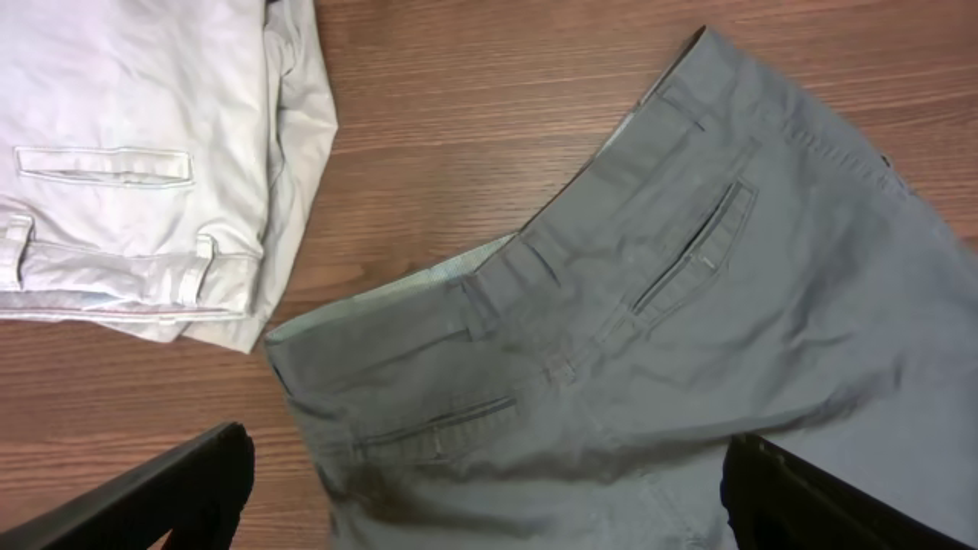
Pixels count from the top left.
(1) Suppose the lens faces north horizontally: is the slit back pocket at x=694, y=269 more to the east or west of the image centre?
Solution: east
(2) As the camera sees it, are both 'the gripper isn't right of the slit back pocket' and 'the slit back pocket isn't left of the gripper' true?
Solution: yes
